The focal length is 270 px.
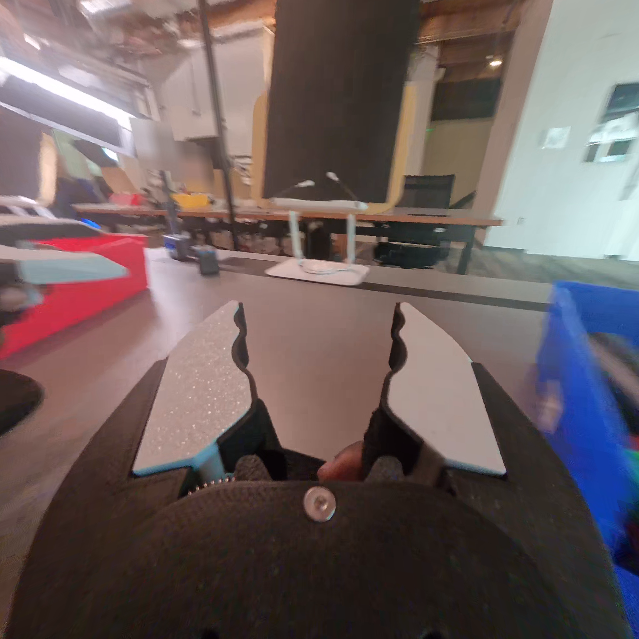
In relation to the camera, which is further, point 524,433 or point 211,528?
point 524,433

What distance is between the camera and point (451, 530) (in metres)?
0.047

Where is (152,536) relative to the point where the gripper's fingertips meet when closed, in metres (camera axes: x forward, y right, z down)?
(-0.099, -0.028, 0.045)

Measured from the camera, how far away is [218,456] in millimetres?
65

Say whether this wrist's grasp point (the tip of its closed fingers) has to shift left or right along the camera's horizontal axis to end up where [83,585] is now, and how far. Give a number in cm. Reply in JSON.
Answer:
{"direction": "left", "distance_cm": 3.8}

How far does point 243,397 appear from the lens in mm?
76

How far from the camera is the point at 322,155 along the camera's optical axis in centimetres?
55.2

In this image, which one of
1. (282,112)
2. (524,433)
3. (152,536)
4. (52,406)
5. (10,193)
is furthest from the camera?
(10,193)

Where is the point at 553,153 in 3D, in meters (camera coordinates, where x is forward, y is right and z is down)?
(3.500, 3.061, -2.166)

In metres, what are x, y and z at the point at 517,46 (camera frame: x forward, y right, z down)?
(3.896, 2.880, -3.969)

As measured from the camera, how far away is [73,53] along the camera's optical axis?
362.7 cm

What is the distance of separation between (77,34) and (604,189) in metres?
7.372

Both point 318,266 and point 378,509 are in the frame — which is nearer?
point 378,509

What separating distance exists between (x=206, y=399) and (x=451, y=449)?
0.064m

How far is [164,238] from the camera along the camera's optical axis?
2.448ft

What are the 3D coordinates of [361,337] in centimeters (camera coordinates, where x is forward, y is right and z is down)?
(38.8, 6.1, 2.6)

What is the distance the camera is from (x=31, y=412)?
25.2 centimetres

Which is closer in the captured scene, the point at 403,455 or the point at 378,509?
the point at 378,509

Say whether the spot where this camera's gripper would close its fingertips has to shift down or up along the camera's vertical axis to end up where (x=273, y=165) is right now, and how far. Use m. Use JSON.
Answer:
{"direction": "up", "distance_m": 0.333}

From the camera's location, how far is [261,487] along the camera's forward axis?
0.052 meters

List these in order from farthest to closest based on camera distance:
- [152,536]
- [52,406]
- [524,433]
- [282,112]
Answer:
[282,112] > [52,406] > [524,433] > [152,536]

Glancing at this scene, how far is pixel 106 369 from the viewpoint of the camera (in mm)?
313

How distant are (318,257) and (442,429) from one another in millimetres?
2347

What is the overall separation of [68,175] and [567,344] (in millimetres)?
5024

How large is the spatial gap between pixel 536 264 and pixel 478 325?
13.446 ft

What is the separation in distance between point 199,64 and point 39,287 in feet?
20.438

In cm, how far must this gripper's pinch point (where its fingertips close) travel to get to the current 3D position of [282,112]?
60.7
